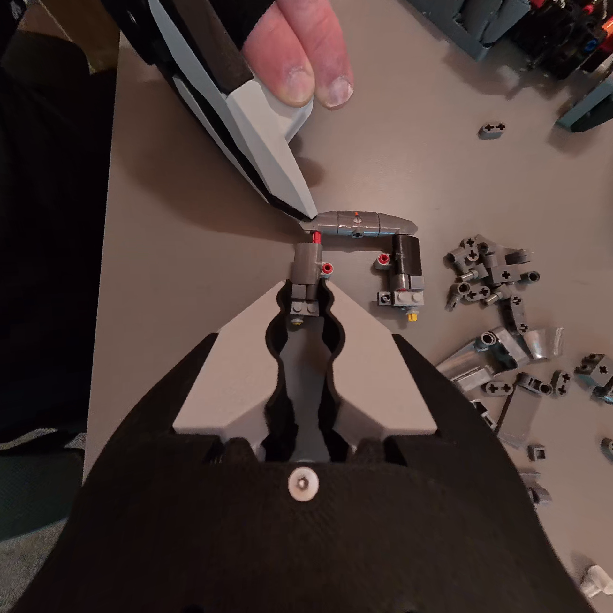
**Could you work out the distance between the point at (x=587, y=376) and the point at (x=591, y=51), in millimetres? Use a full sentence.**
The distance from the point at (x=587, y=376) to the point at (x=591, y=51) is 192 millimeters.

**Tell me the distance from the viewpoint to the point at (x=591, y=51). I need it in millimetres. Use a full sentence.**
Relative to the camera, the point at (x=591, y=51) sits at a depth of 153 millimeters.

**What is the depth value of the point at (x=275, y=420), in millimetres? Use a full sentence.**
In camera coordinates, the point at (x=275, y=420) has a depth of 73 millimeters.

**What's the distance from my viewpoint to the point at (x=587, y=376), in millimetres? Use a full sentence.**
From the viewpoint of this photo, the point at (x=587, y=376) is 146 millimeters away.

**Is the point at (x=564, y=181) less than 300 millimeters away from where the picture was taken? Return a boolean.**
true

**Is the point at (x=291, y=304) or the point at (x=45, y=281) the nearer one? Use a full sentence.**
In this photo, of the point at (x=291, y=304) and the point at (x=45, y=281), the one closer to the camera is the point at (x=291, y=304).

